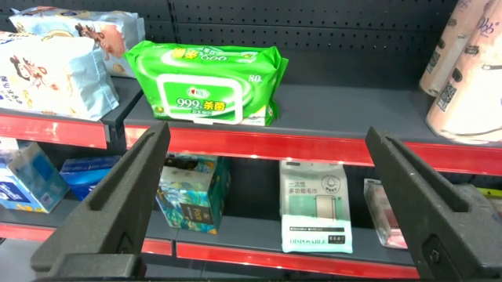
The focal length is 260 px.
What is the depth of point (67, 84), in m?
0.353
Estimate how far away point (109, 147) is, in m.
0.400
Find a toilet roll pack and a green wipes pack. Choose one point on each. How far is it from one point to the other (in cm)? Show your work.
Toilet roll pack: pixel (463, 70), depth ≈ 33.2 cm
Green wipes pack: pixel (209, 82), depth ≈ 32.9 cm
Difference in the image plane ≈ 32.3 cm
Depth difference = 33.2 − 32.9 = 0.3 cm
Straight-line distance = √(difference in the image plane² + depth difference²) = √(32.3² + 0.3²) = 32.3 cm
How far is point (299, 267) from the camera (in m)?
0.643
